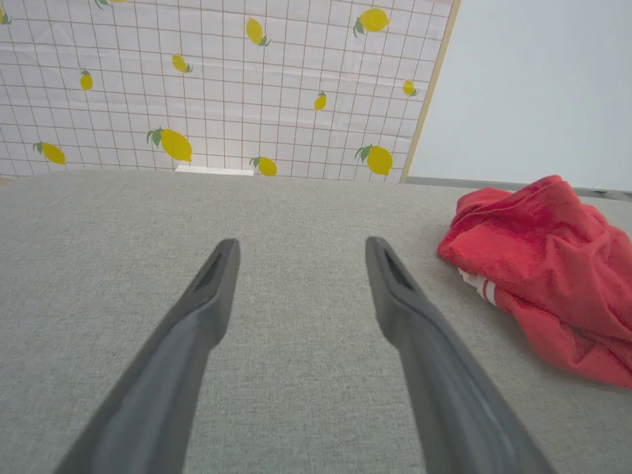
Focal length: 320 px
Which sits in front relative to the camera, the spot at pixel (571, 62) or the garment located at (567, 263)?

garment located at (567, 263)

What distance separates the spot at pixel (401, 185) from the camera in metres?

0.460

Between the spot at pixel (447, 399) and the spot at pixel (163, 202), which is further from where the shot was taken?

spot at pixel (163, 202)

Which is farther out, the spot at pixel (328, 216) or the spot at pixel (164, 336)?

spot at pixel (328, 216)

